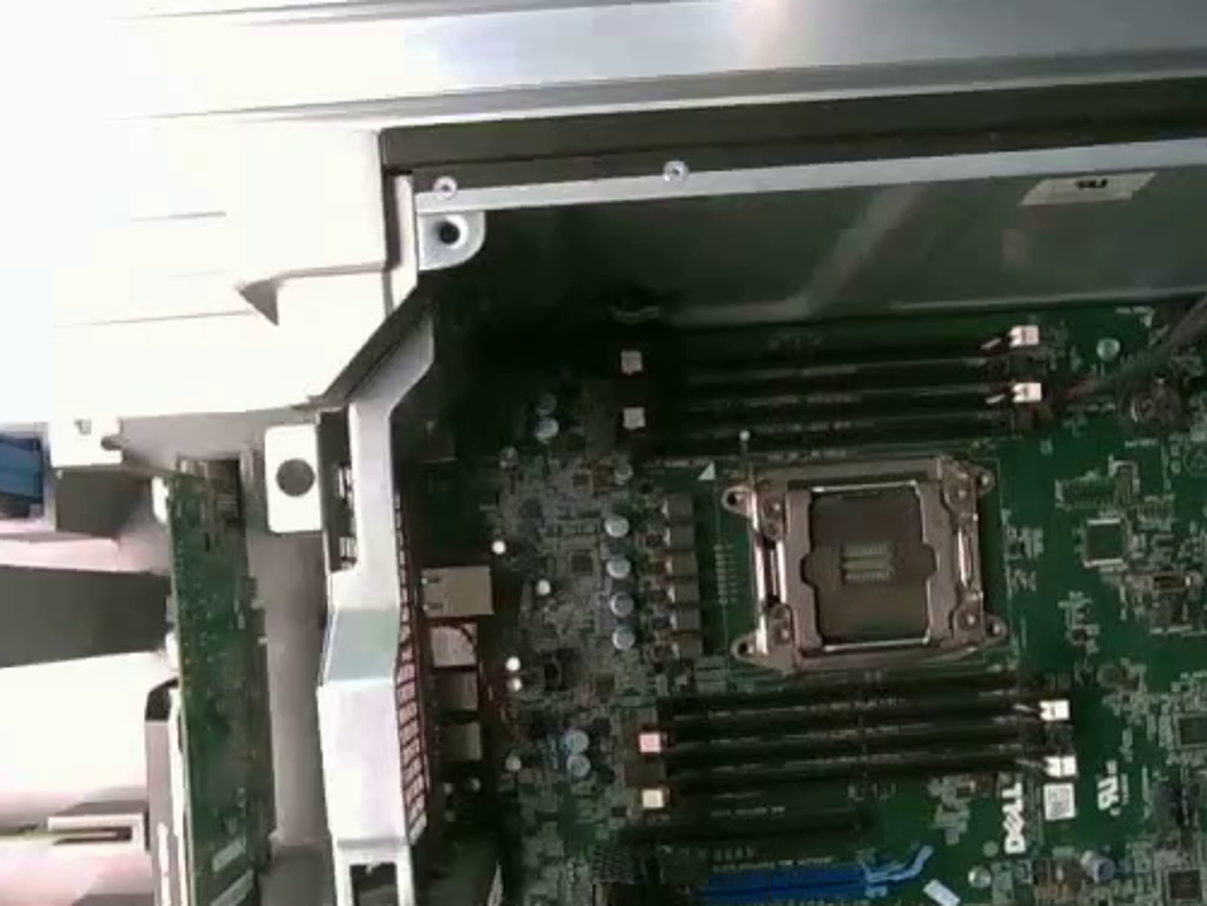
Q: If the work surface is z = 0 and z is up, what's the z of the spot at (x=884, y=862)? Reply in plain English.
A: Measured up from the work surface, the spot at (x=884, y=862) is at 2 cm.
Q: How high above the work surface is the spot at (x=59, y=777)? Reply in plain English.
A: The spot at (x=59, y=777) is 0 cm above the work surface.
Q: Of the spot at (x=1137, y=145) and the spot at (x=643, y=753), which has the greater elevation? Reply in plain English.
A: Of the spot at (x=1137, y=145) and the spot at (x=643, y=753), the spot at (x=1137, y=145) is higher.
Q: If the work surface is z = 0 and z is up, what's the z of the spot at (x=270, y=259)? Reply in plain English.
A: Measured up from the work surface, the spot at (x=270, y=259) is at 15 cm.
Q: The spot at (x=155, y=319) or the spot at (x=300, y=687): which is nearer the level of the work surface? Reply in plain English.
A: The one that's lower is the spot at (x=300, y=687).
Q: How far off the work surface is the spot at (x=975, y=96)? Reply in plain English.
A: The spot at (x=975, y=96) is 15 cm above the work surface.
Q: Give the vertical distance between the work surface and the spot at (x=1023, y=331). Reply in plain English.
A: Relative to the work surface, the height of the spot at (x=1023, y=331) is 2 cm.
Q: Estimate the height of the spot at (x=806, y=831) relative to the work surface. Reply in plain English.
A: Measured up from the work surface, the spot at (x=806, y=831) is at 2 cm.
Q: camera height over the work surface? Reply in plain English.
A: The camera is 36 cm above the work surface.
